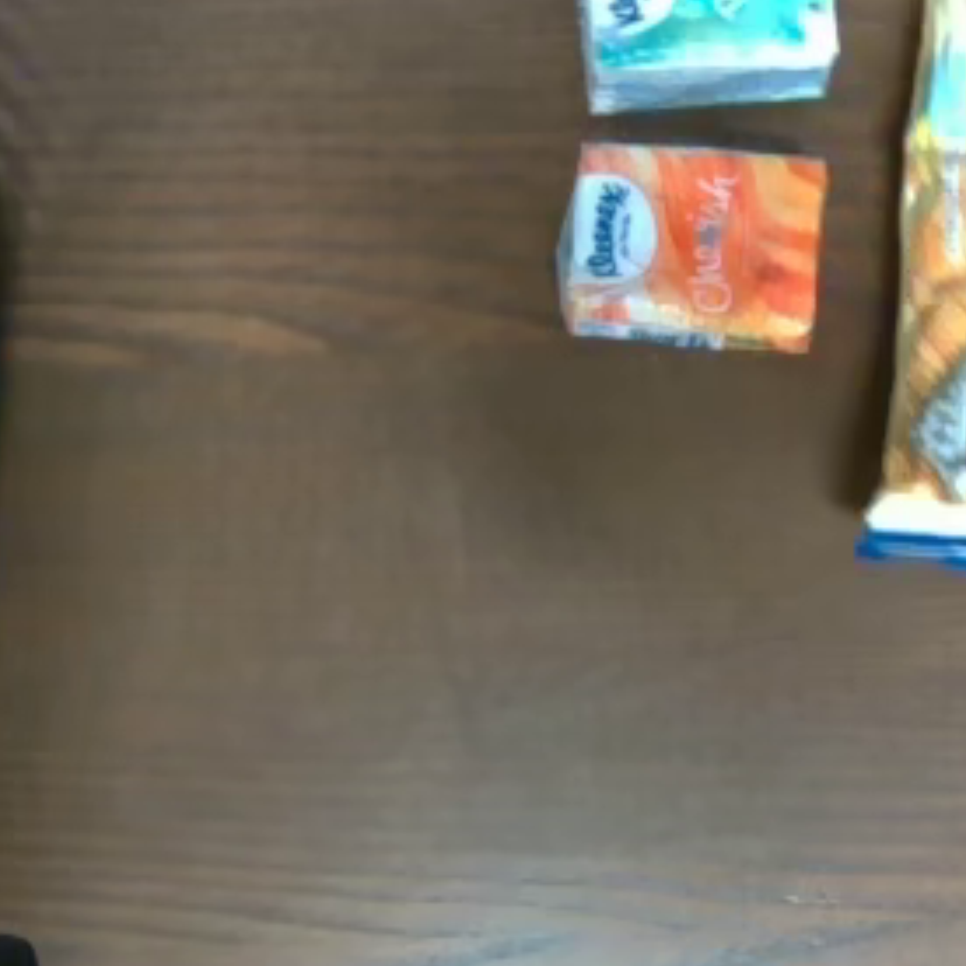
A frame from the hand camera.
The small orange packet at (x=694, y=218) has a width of seven centimetres.
